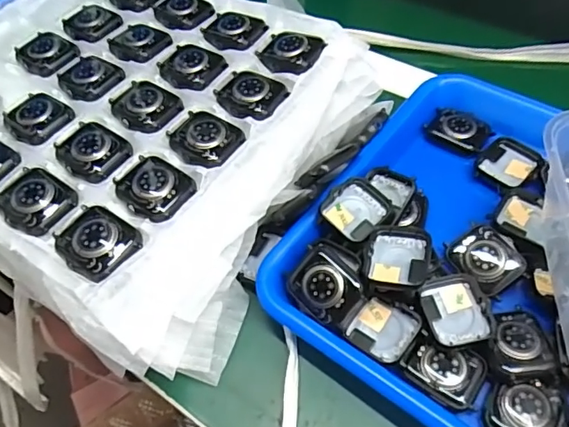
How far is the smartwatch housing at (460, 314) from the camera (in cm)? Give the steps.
Edge pixels: (449, 275), (466, 344)
Real span ~ 4.2 cm
Apparent span = sqrt((466 - 449)**2 + (344 - 275)**2) = 71 px
Focal length ~ 510 px
Depth = focal length * real span / apparent span = 510 * 4.2 / 71 = 30.2 cm
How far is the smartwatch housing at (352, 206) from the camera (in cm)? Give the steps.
Edge pixels: (344, 182), (390, 222)
Real span ~ 4.1 cm
Apparent span = sqrt((390 - 344)**2 + (222 - 182)**2) = 61 px
Depth = focal length * real span / apparent span = 510 * 4.1 / 61 = 34.3 cm
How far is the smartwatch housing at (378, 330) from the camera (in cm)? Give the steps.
Edge pixels: (352, 316), (406, 350)
Real span ~ 3.8 cm
Apparent span = sqrt((406 - 352)**2 + (350 - 316)**2) = 64 px
Depth = focal length * real span / apparent span = 510 * 3.8 / 64 = 30.3 cm
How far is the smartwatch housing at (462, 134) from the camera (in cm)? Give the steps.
Edge pixels: (434, 116), (484, 145)
Real span ~ 4.5 cm
Apparent span = sqrt((484 - 434)**2 + (145 - 116)**2) = 58 px
Depth = focal length * real span / apparent span = 510 * 4.5 / 58 = 39.6 cm
